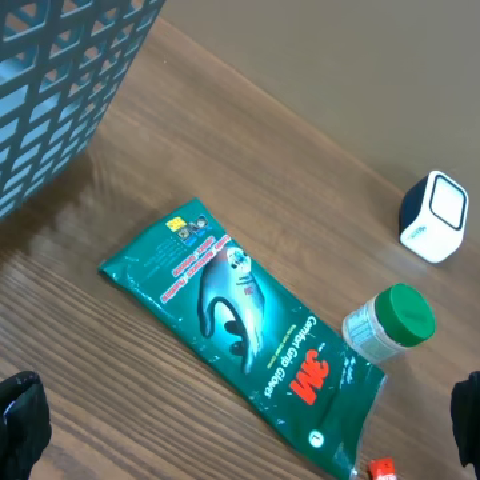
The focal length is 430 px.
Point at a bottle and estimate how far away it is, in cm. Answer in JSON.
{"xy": [391, 324], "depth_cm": 44.4}
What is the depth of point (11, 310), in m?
0.330
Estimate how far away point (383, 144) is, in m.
0.753
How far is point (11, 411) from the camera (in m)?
0.082
